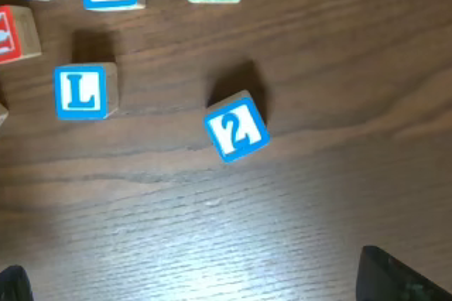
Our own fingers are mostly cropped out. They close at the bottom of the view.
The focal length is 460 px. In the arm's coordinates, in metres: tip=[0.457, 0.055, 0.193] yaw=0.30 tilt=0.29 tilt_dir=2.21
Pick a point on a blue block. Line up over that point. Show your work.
Blue block: at (233, 122)
Spot straight below the gripper: (211, 143)
Error right in the picture ≈ 0.012 m
Error up in the picture ≈ 0.013 m
Picture right, in the arm's axes = (cos(yaw), sin(yaw)) = (cos(0.30), sin(0.30)) = (0.955, 0.296)
Picture up, in the arm's axes = (-sin(yaw), cos(yaw)) = (-0.296, 0.955)
Move = error right × picture right + error up × picture up = 0.012 × (0.955, 0.296) + 0.013 × (-0.296, 0.955) = (0.008, 0.016) m
Target = tip + move = (0.457, 0.055) + (0.008, 0.016) = (0.465, 0.071) m
Distance to move = √(0.008² + 0.016²) = 0.018 m
Lined up to begin with (within 0.02 m)? 0.018 < 0.02, so yes
